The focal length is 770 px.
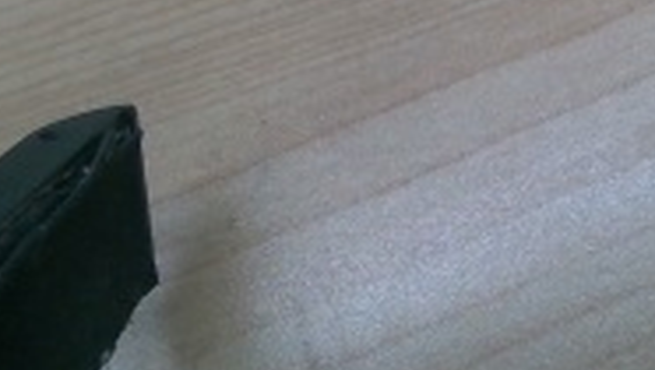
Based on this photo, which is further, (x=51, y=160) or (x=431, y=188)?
(x=431, y=188)

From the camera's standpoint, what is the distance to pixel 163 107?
0.119m

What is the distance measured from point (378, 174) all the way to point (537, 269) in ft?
0.085

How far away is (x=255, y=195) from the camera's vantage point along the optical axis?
0.113 metres

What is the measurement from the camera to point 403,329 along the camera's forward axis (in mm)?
105

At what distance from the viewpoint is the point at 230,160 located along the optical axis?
11.5 cm

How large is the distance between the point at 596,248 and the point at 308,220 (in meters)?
0.040

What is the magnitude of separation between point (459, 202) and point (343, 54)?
0.029 m

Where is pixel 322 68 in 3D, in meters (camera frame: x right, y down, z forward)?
(-0.001, -0.018, 0.116)

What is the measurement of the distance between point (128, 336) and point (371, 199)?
0.038 meters

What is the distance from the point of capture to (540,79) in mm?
110

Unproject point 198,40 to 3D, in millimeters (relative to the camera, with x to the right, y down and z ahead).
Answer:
(-20, -23, 121)

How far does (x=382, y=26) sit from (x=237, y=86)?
24 millimetres

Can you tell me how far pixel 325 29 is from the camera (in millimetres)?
118

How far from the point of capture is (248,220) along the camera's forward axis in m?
0.112

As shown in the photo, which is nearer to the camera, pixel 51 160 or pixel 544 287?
pixel 51 160

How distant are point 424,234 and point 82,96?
0.057 meters

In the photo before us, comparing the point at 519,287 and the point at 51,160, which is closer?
the point at 51,160

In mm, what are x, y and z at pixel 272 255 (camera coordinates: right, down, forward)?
(-7, 10, 110)

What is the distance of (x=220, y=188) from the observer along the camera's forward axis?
114mm

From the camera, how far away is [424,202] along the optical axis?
0.108 metres
